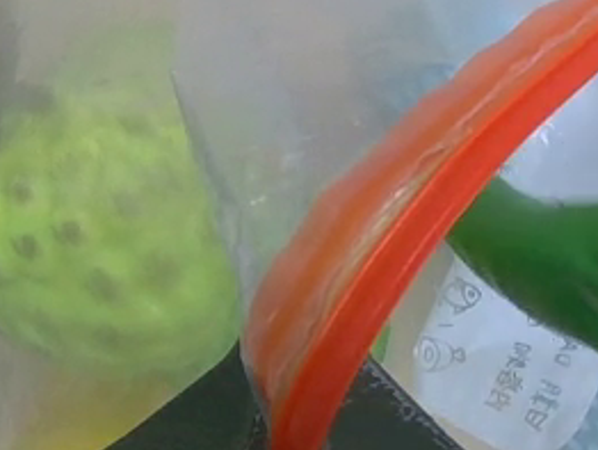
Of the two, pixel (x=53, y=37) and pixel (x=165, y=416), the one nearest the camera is pixel (x=165, y=416).
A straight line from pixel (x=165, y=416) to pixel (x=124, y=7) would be 10.2 inches long.
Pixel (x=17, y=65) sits 12.4 inches from the camera.
